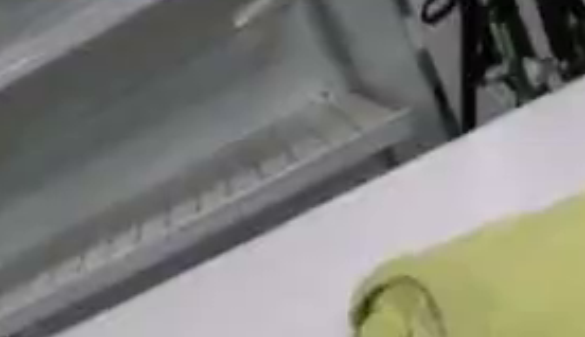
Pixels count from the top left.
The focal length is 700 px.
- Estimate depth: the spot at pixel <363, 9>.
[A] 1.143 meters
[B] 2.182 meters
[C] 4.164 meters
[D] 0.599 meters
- [A] 1.143 meters
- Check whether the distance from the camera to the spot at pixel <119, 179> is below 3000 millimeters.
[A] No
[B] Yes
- [B] Yes
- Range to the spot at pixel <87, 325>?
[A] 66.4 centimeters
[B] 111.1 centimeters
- [A] 66.4 centimeters
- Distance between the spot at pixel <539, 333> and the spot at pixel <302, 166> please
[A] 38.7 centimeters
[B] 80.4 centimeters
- [B] 80.4 centimeters
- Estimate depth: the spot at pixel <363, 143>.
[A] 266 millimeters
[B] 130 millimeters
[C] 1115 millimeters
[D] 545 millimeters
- [C] 1115 millimeters
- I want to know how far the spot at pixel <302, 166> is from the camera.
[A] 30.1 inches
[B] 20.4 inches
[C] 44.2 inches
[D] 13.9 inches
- [C] 44.2 inches
